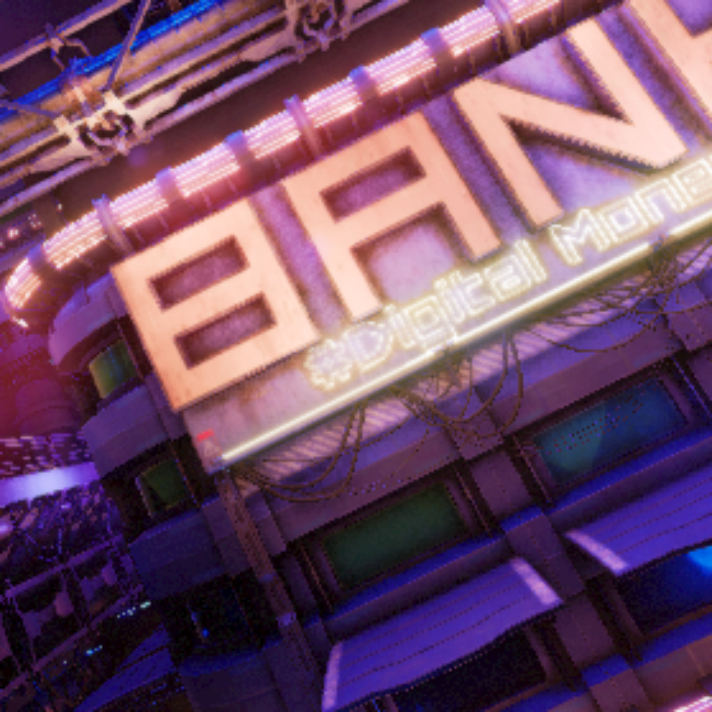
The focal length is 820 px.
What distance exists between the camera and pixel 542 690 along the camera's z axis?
18627 mm

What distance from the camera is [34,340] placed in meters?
50.2

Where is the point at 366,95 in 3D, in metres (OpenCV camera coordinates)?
(0.22, -5.88, 17.92)

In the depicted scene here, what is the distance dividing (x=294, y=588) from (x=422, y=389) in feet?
16.5

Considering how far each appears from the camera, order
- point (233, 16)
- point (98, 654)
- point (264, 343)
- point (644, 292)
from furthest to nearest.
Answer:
point (98, 654)
point (644, 292)
point (264, 343)
point (233, 16)

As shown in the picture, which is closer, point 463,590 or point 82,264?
point 463,590

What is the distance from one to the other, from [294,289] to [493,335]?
4264mm

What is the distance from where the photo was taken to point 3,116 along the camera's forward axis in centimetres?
1473

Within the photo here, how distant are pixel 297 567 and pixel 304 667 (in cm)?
185

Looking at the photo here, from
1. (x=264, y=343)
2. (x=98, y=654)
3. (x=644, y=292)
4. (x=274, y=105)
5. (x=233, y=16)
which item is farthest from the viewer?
(x=98, y=654)

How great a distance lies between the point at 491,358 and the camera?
1813 centimetres

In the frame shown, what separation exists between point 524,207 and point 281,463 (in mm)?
7298

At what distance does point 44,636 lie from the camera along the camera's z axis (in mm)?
27171

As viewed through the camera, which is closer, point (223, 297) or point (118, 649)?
point (223, 297)

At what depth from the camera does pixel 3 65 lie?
1487 centimetres

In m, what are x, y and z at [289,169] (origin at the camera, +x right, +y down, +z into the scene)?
(-1.59, -4.42, 18.84)

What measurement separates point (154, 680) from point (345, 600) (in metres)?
7.29

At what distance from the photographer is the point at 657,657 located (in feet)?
59.5

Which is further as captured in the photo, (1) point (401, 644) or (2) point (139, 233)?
(2) point (139, 233)

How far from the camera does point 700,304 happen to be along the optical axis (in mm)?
17786

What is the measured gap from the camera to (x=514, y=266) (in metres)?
17.4

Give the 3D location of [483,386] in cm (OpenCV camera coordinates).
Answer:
(253, 47, 1839)

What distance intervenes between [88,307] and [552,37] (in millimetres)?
12560
